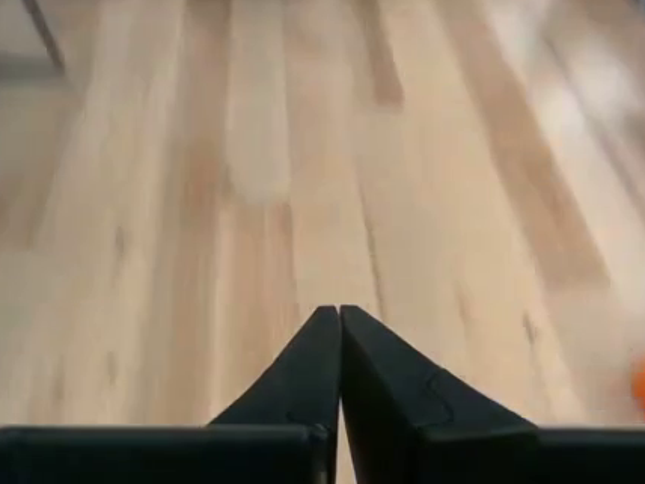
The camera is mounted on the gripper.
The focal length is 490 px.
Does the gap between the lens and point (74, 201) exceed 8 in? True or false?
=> true
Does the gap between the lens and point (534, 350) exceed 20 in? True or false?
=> false
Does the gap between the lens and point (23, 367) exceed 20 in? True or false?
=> false
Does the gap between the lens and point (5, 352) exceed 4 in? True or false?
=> true
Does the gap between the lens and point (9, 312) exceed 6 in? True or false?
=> true
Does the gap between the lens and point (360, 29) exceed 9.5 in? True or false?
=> true
